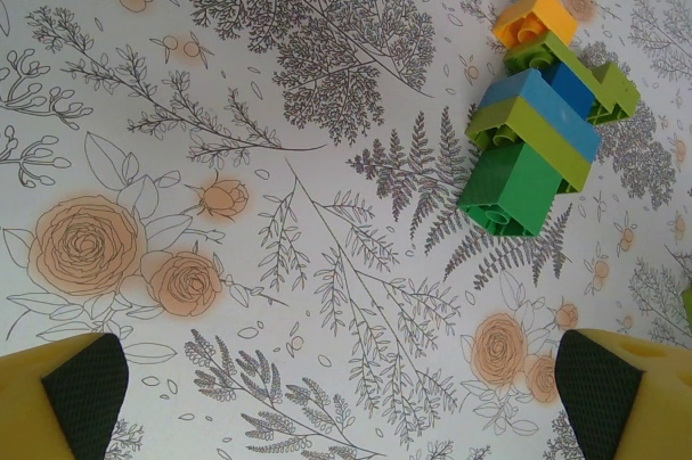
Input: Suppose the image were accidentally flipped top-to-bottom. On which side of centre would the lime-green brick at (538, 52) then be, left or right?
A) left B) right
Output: B
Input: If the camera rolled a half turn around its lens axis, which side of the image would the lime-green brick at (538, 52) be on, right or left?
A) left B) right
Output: A
